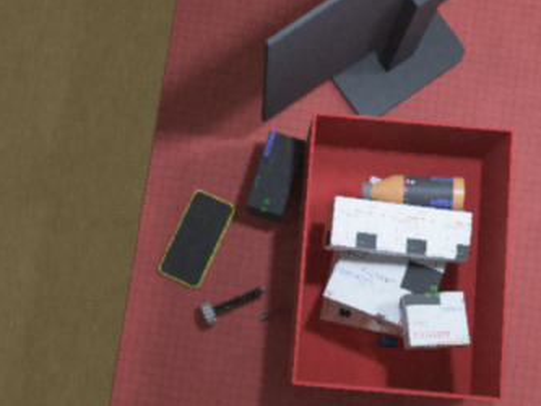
The range offset of the point at (93, 259) beyond the point at (306, 294) is 0.7m.
The depth of the box seen at (397, 229) is 1.3m.
distance from the point at (356, 143) to the box seen at (397, 229) is roughly 0.2m
In this photo, of the point at (143, 57) and the point at (473, 366), the one closer to the camera is the point at (473, 366).
Along the camera's viewing axis, the point at (449, 309) is 1.2m out.
